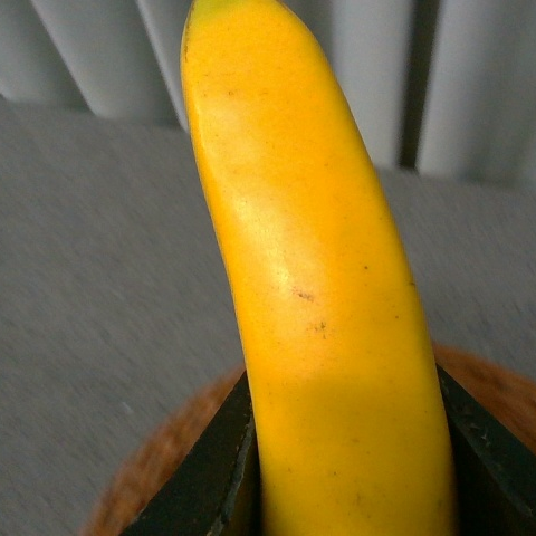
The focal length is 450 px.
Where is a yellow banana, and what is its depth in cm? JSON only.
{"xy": [298, 280], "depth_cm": 7.3}
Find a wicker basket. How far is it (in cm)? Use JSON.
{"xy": [533, 423], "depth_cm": 21.2}
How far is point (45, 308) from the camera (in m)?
0.383
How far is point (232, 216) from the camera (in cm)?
8.0
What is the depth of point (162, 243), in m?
0.411
